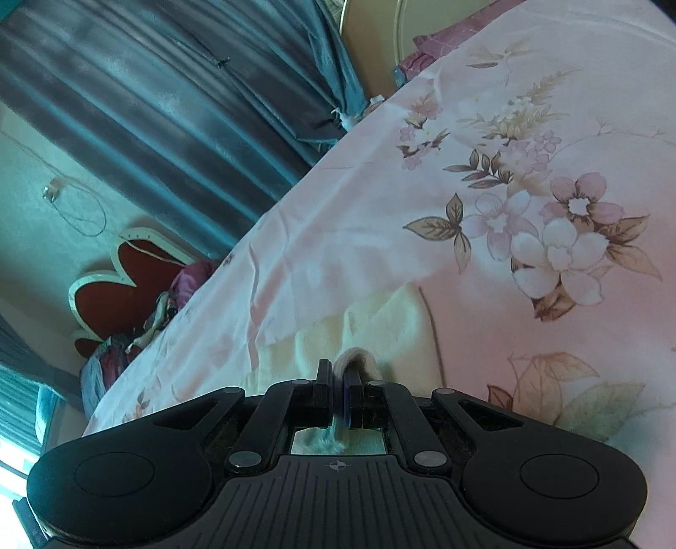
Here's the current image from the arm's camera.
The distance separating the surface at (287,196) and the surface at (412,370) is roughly 288 millimeters.
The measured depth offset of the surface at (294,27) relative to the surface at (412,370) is 781 millimeters.
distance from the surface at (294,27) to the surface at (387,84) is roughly 482 millimeters
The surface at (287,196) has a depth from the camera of 378 millimeters.
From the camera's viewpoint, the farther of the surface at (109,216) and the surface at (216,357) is the surface at (109,216).
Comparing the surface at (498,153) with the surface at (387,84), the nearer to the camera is the surface at (498,153).
